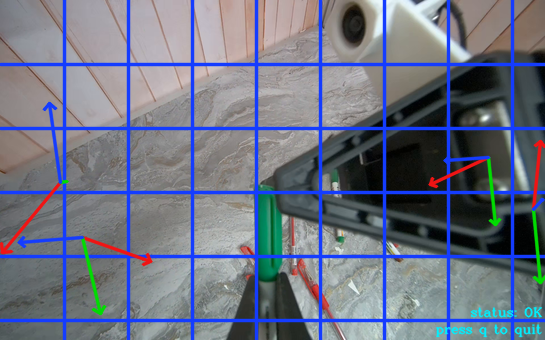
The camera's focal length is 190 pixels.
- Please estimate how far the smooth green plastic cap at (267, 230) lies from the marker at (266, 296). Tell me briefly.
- Approximately 27 millimetres.
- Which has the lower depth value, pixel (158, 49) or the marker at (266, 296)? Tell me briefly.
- Should be the marker at (266, 296).
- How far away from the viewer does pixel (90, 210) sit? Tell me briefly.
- It's about 293 millimetres away.
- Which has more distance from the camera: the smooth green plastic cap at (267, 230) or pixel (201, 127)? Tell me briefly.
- Pixel (201, 127) is the farther one.
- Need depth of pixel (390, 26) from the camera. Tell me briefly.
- 92 millimetres.
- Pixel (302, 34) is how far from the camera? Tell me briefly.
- Roughly 599 millimetres from the viewpoint.
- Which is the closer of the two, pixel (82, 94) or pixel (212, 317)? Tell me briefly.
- Should be pixel (212, 317).
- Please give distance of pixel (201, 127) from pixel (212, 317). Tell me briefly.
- Roughly 304 millimetres.
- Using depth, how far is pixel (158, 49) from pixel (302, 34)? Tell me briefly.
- Best guess: 434 millimetres.
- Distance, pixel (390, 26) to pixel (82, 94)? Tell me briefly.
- roughly 463 millimetres
